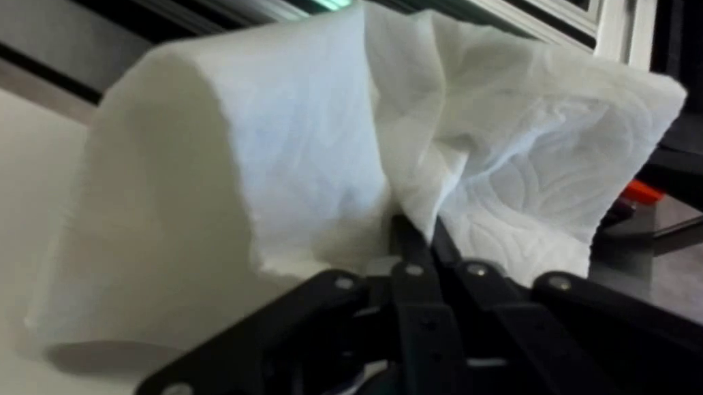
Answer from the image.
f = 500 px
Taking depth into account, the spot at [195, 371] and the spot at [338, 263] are 3 inches apart.
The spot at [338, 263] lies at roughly 6 inches from the camera.
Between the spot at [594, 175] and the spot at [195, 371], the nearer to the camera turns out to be the spot at [195, 371].
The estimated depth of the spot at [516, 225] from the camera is 7 inches.
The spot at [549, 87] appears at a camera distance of 6 inches.
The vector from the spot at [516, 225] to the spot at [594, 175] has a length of 1 inch.
